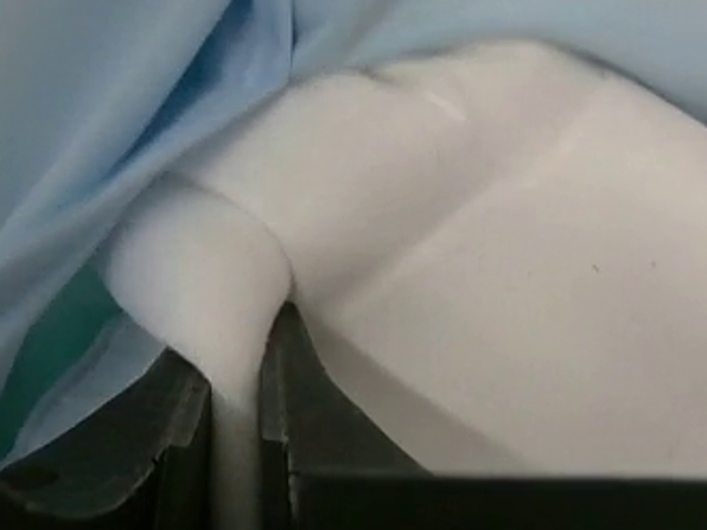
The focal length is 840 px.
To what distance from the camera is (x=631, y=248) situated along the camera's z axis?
0.193 metres

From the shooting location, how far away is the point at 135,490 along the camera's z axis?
0.069m

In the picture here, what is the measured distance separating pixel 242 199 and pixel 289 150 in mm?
15

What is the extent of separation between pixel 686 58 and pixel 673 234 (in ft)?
0.147

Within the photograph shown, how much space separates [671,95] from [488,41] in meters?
0.052

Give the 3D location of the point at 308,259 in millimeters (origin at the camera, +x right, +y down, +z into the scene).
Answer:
(-8, -1, 152)

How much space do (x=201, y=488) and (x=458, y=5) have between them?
0.143 m

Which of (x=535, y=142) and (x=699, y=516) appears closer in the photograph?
(x=699, y=516)

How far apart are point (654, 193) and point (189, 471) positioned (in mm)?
148

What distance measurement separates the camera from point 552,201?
187 millimetres

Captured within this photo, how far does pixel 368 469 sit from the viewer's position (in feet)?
0.258

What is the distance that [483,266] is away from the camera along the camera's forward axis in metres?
0.180

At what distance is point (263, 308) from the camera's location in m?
0.131

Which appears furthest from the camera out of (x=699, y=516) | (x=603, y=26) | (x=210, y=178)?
(x=603, y=26)

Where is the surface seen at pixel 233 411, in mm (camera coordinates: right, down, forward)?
(-14, 16, 95)

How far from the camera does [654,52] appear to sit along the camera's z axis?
20.1 centimetres

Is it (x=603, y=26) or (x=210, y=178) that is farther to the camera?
(x=603, y=26)

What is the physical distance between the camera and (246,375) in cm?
11.0

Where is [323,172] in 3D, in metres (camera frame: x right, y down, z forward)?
(-0.006, -0.017, 0.156)

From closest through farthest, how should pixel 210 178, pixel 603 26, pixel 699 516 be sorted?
pixel 699 516 → pixel 210 178 → pixel 603 26

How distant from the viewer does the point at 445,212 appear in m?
0.176

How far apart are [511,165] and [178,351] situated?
0.316ft
